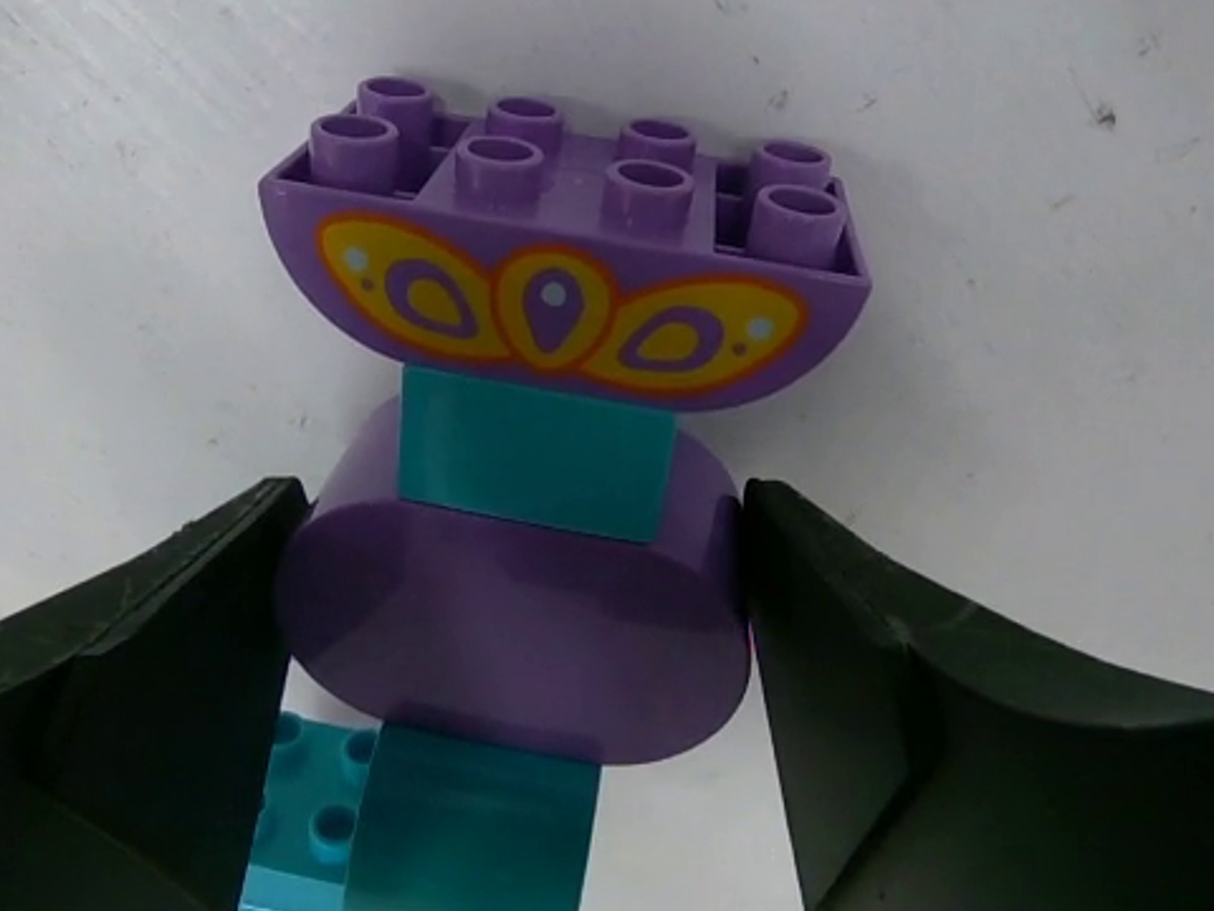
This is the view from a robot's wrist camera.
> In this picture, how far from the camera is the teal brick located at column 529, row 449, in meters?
0.114
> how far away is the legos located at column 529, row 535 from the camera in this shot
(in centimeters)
12.0
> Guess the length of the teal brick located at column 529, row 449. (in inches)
1.2
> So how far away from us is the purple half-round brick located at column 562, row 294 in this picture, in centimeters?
10.0
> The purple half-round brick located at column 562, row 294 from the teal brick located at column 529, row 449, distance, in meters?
0.022
